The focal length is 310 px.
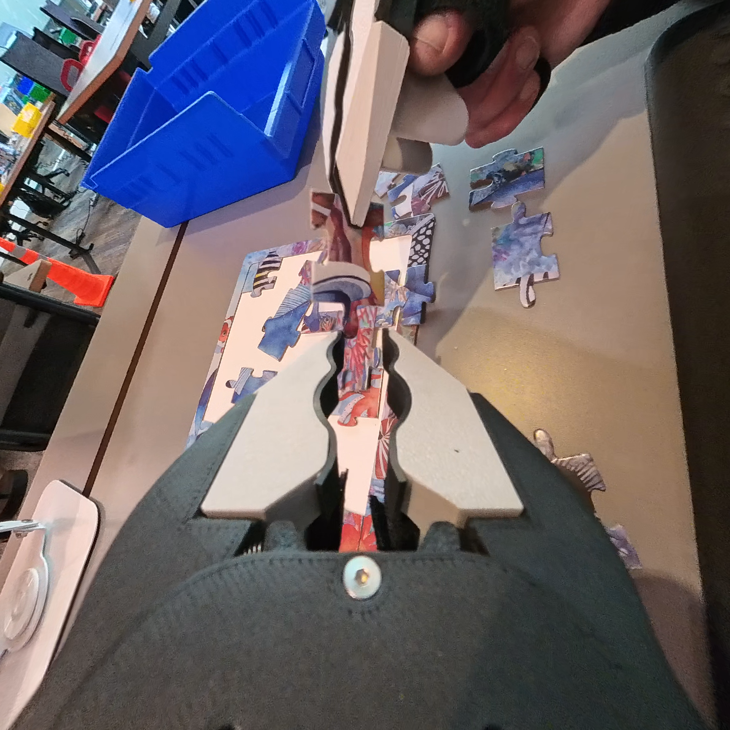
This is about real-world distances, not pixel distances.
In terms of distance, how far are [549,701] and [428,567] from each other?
1.9 centimetres

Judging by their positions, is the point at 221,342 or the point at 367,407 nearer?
the point at 367,407

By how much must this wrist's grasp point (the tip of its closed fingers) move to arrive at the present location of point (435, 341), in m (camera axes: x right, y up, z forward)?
(0.046, 0.000, 0.049)

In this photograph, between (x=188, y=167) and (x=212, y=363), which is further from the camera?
(x=188, y=167)

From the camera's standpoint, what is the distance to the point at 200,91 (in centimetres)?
44.9

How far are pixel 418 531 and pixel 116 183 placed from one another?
1.665 feet

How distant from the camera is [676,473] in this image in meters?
0.129

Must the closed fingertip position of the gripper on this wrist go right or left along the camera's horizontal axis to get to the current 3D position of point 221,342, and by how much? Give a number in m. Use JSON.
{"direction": "left", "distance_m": 0.147}

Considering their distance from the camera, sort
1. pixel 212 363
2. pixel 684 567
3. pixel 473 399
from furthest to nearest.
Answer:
pixel 212 363
pixel 684 567
pixel 473 399

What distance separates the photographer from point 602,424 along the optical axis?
0.146 metres

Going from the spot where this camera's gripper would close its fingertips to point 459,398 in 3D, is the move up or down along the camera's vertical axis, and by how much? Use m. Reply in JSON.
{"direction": "down", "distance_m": 0.025}

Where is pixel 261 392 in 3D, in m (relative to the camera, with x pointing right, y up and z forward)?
(-0.032, -0.009, 0.094)

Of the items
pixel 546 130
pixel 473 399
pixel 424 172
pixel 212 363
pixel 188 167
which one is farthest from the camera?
pixel 188 167

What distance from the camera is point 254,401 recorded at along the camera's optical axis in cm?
9.1

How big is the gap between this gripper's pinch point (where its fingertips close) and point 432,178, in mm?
170

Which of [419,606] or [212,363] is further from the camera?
[212,363]

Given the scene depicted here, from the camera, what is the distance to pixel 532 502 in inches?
2.53

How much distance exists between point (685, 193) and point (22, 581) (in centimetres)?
65.0

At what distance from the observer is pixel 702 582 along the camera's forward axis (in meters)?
0.116

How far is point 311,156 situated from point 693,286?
13.68 inches

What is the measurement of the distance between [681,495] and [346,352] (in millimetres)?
187

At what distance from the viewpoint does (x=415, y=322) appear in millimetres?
209

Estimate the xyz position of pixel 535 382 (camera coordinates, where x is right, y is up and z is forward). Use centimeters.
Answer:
(9.2, -0.9, 16.4)

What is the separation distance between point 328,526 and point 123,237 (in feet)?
12.561

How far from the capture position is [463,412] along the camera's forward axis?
0.285 feet

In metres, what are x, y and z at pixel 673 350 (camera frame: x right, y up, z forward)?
(0.142, 0.007, 0.141)

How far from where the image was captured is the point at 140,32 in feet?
5.038
